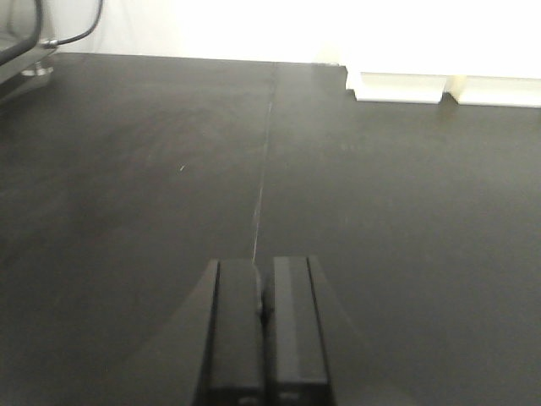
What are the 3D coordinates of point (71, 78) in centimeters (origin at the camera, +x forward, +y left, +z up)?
(71.2, 32.3, 18.1)

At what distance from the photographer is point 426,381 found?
255 mm

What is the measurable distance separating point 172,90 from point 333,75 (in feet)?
0.971

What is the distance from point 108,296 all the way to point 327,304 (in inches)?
10.04

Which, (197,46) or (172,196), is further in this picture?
(197,46)

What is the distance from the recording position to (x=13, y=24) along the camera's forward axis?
66.6cm

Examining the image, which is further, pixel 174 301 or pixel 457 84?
pixel 457 84

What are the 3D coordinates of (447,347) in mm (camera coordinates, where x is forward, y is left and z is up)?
(278, -123, -108)

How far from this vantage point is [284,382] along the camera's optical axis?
2.81 inches

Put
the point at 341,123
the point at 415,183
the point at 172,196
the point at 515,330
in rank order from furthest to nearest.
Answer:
the point at 341,123, the point at 415,183, the point at 172,196, the point at 515,330

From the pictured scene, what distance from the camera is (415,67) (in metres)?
0.621

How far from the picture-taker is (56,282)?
31.5 cm

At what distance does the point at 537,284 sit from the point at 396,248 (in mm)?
110

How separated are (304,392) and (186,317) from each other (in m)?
0.029

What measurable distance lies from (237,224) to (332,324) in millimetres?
300

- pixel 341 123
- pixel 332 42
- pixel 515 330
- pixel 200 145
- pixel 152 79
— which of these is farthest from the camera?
pixel 332 42

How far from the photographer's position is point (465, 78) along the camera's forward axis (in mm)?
631

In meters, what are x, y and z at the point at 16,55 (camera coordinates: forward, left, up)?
(0.657, 0.385, 0.203)

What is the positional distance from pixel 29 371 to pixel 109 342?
0.047m

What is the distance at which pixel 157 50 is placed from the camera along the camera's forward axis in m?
0.859

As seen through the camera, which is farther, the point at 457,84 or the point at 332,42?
the point at 332,42

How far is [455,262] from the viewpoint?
1.153 feet

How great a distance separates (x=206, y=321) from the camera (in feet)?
0.275
